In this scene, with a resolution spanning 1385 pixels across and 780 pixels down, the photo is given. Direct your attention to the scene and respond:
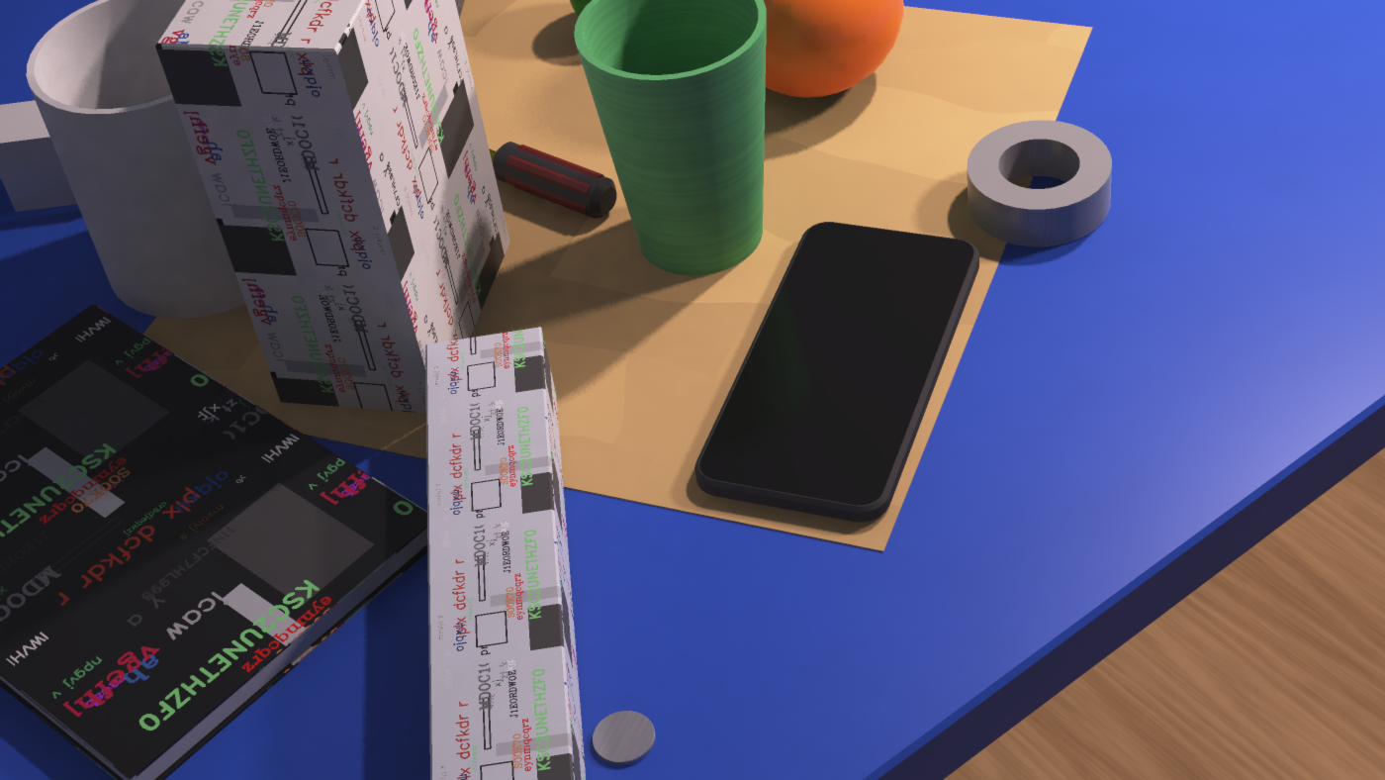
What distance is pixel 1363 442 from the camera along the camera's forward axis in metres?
0.75

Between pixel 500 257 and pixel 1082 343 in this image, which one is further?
pixel 500 257

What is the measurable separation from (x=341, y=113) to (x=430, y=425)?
11.5 centimetres

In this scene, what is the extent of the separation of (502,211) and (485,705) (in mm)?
265

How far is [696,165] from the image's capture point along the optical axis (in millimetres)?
787

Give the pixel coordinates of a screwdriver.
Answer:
(554, 179)

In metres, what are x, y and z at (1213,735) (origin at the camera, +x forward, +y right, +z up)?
(1.680, 0.418, -0.278)

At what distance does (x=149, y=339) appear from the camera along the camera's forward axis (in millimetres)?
828

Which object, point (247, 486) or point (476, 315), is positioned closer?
point (247, 486)

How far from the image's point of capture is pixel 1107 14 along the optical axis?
0.93 metres

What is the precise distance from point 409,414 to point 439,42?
0.14 metres

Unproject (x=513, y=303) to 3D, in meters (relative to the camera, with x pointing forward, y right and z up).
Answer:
(0.833, -0.071, 0.034)

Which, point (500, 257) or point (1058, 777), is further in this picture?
point (1058, 777)

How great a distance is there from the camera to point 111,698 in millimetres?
696

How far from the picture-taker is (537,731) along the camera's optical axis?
2.082 ft

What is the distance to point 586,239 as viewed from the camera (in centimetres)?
85.7

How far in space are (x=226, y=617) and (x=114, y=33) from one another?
0.27 m

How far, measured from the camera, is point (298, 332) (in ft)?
2.54
